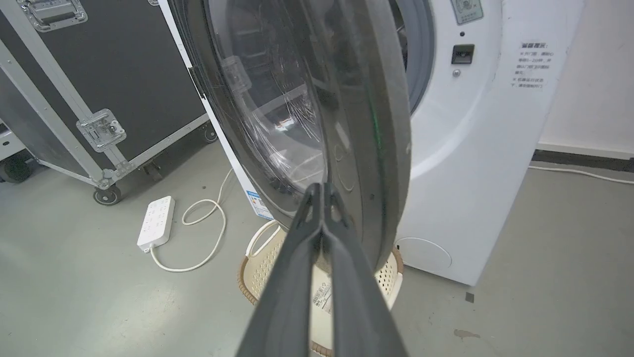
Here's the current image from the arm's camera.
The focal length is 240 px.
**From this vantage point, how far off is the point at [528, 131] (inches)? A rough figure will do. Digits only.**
11

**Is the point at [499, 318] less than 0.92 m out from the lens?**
yep

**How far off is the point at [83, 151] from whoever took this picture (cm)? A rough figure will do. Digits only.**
83

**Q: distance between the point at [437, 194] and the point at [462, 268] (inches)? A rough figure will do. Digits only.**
8

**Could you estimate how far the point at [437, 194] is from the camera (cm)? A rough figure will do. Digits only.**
40

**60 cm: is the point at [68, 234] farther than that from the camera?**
yep

